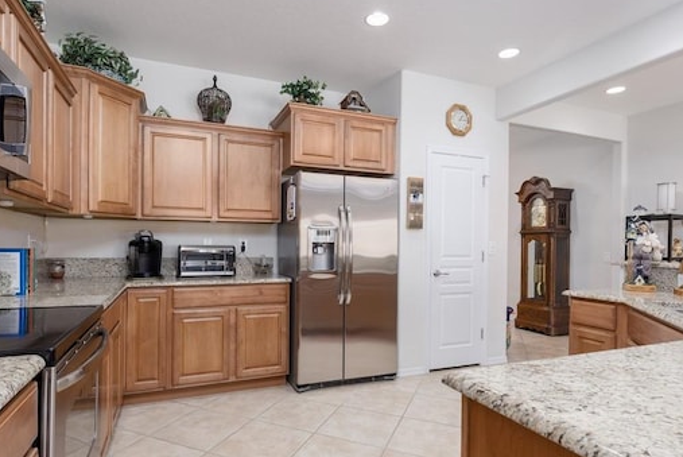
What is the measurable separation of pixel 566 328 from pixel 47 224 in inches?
231

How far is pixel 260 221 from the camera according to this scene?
11.4 feet

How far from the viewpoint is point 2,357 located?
3.34 ft

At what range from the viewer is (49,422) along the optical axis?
106 cm

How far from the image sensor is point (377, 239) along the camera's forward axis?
3.42 m

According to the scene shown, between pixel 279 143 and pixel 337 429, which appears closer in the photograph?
pixel 337 429

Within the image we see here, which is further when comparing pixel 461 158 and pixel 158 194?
pixel 461 158

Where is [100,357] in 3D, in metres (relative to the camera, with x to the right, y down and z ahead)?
(-1.00, 0.53, 1.61)

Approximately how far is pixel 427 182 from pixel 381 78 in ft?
3.51

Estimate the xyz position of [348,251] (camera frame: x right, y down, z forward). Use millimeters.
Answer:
(51, 191, 3289)

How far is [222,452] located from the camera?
2186mm

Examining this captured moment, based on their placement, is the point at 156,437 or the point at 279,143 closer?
the point at 156,437

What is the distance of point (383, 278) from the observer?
3.43 meters

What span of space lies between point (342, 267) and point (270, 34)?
6.00 feet

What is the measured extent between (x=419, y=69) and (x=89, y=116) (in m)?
2.63

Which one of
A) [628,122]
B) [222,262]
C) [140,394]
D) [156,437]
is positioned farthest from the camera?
[628,122]

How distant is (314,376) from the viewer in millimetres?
3153

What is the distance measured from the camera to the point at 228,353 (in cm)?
304

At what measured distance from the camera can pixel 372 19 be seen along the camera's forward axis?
2.83m

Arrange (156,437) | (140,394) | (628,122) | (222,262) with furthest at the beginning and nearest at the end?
(628,122), (222,262), (140,394), (156,437)

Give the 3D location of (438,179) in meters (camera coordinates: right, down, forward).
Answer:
(0.89, -0.44, 3.80)

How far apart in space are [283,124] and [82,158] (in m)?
1.55

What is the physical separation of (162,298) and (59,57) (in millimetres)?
1887
